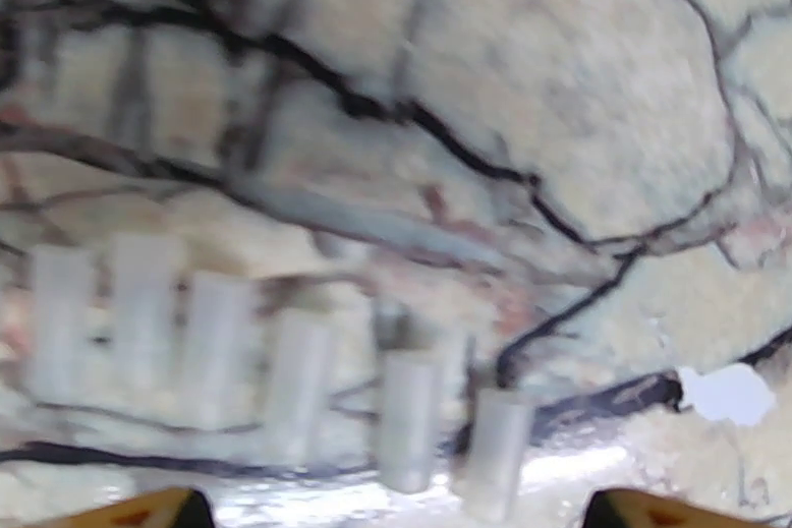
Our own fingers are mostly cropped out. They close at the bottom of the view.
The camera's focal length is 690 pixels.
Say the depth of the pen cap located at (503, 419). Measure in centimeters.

17.7 centimeters

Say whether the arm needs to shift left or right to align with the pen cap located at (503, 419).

right

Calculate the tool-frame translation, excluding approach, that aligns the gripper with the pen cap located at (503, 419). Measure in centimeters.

3.6 centimeters to the right / 5.5 centimeters down

